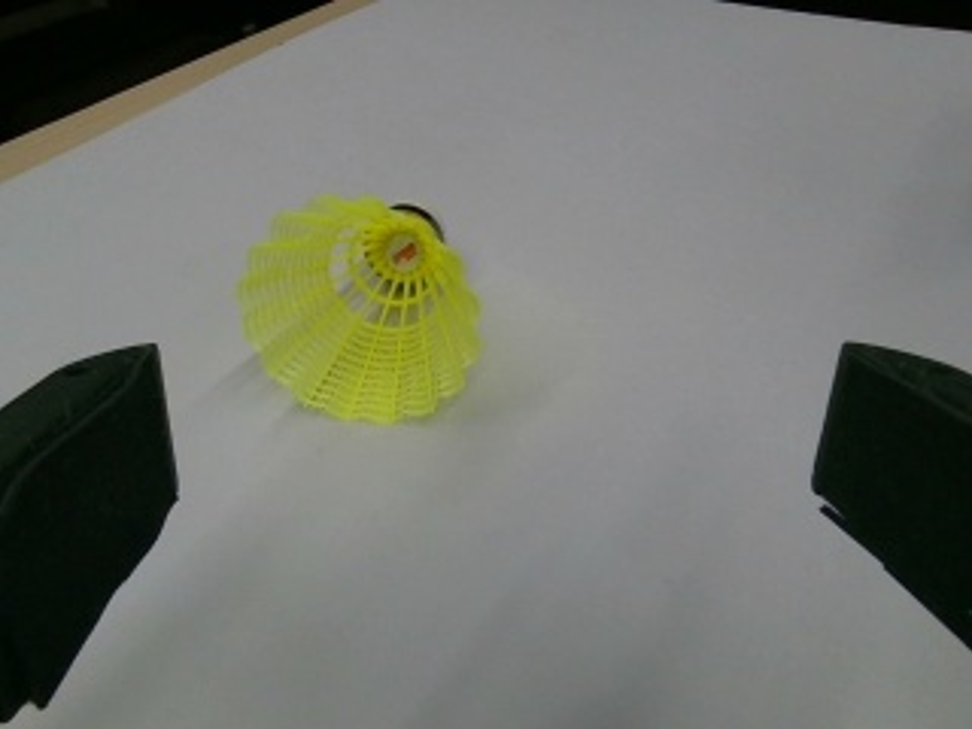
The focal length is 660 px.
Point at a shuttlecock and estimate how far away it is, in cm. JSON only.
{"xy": [347, 338], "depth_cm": 20.2}
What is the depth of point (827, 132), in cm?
28.9
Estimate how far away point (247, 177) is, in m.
0.29
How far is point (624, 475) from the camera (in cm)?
17.0
